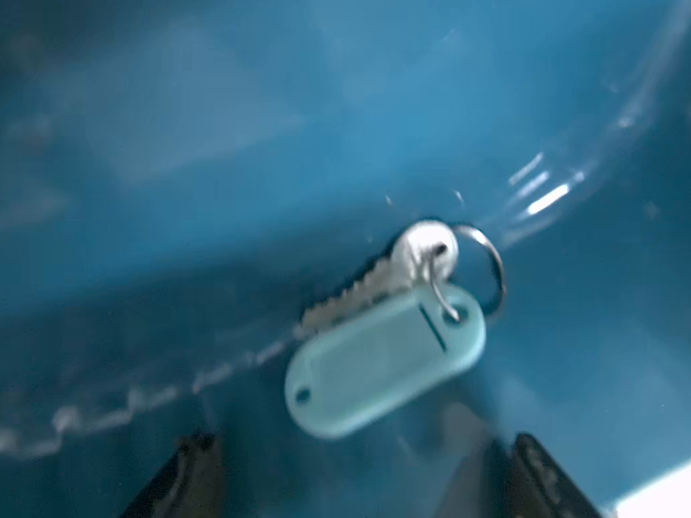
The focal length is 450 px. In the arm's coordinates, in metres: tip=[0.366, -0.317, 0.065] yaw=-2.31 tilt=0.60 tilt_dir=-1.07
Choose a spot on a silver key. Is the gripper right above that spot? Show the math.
Silver key: pixel (400, 270)
Spot straight below the gripper: (359, 443)
Gap right in the picture: about 0.013 m
Gap up in the picture: about 0.036 m
Picture right, in the arm's axes = (cos(yaw), sin(yaw)) = (cos(-2.31), sin(-2.31)) = (-0.674, -0.739)
Picture up, in the arm's axes = (-sin(yaw), cos(yaw)) = (0.739, -0.674)
Move = gap right * picture right + gap up * picture up = 0.013 * (-0.674, -0.739) + 0.036 * (0.739, -0.674) = (0.018, -0.034) m
Target = tip + move = (0.366, -0.317) + (0.018, -0.034) = (0.384, -0.351) m
Length of the move = sqrt(0.018^2 + (-0.034)^2) = 0.038 m
Lined up (within 0.02 m)? 0.038 >= 0.02, so no
